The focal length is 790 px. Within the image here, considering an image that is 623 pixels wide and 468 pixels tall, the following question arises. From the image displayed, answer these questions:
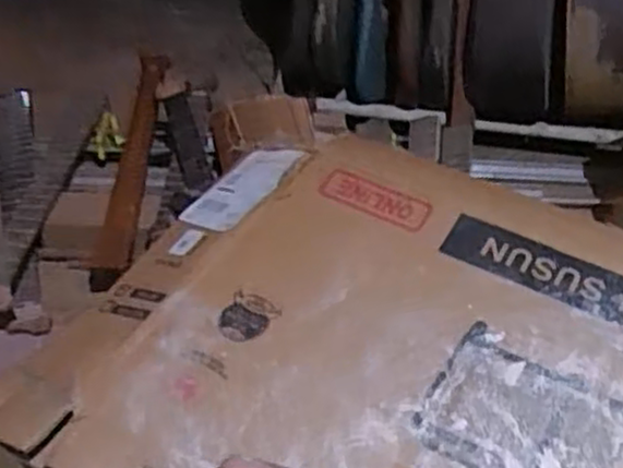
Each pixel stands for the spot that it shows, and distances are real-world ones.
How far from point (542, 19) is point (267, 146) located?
657 millimetres

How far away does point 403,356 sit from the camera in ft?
2.54

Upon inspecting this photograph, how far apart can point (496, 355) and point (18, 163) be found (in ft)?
3.78

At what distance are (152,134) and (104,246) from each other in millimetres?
236

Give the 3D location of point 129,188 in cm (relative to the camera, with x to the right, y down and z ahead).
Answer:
(-31.8, -7.8, 145.8)

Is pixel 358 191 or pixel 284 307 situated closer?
pixel 284 307

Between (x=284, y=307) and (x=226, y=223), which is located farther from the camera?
(x=226, y=223)

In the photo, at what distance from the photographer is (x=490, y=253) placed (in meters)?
0.85

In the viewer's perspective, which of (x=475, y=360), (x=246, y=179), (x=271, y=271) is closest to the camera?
(x=475, y=360)

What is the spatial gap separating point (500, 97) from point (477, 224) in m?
0.68

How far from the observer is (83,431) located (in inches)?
30.00

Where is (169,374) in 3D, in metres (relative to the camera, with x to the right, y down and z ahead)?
(-0.139, 0.140, 0.795)

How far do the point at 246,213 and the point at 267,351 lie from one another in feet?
0.67

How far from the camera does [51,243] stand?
1.41 meters

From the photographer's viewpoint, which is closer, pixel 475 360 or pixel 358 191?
pixel 475 360

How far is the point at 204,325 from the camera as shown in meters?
0.83

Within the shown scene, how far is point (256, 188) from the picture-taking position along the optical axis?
0.97 metres

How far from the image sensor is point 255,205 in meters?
0.94

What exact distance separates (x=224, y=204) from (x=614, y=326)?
0.47 meters

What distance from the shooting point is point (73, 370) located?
2.716ft

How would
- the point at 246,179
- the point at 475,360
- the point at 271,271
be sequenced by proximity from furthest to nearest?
the point at 246,179
the point at 271,271
the point at 475,360

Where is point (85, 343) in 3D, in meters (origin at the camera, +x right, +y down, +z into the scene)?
(-0.236, 0.117, 0.863)

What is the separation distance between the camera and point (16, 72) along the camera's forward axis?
6.578 feet
